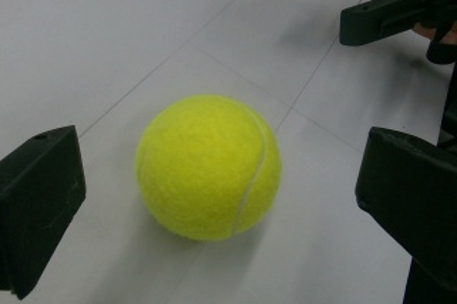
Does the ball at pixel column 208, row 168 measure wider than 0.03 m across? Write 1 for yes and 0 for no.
1

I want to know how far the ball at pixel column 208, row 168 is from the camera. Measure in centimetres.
around 11.6 cm

